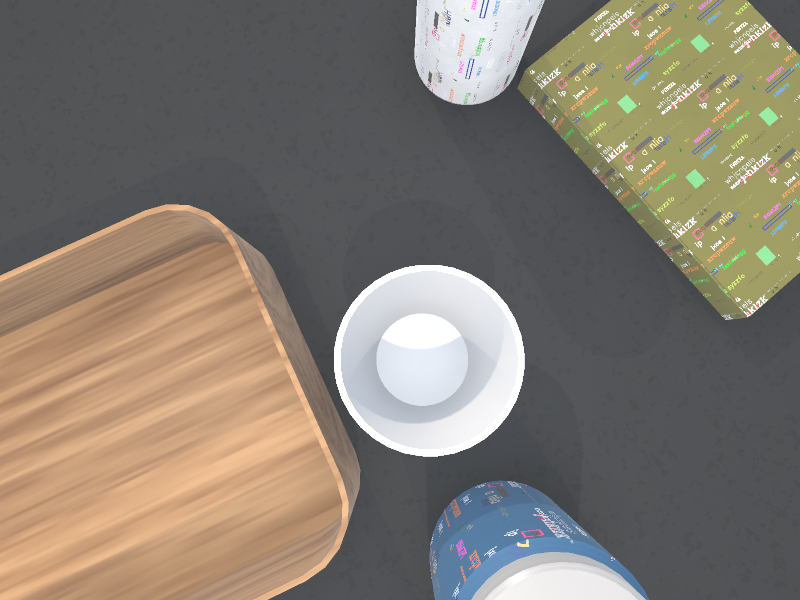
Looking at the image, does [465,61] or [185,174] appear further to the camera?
[185,174]

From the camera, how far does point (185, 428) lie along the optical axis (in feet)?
1.104

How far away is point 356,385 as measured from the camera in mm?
280

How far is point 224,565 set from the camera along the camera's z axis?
0.328 m

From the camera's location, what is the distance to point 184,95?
362 millimetres

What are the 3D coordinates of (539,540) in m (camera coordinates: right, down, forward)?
(0.055, 0.095, 0.224)

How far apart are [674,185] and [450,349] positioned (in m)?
0.163

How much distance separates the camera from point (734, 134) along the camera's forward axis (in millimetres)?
335

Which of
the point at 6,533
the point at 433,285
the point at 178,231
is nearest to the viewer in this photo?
the point at 433,285

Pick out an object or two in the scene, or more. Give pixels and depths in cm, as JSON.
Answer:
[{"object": "cup", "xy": [429, 360], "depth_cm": 34.0}]

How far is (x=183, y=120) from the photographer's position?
36.0 centimetres

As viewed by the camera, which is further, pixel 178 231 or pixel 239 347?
pixel 239 347

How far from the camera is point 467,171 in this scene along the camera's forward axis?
35.6 cm

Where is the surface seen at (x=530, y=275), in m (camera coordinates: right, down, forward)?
(0.081, -0.015, 0.349)

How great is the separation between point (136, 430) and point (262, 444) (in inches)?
2.97

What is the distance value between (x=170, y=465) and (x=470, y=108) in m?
0.285

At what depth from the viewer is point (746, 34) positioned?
0.342 meters

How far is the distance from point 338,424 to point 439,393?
0.062 meters
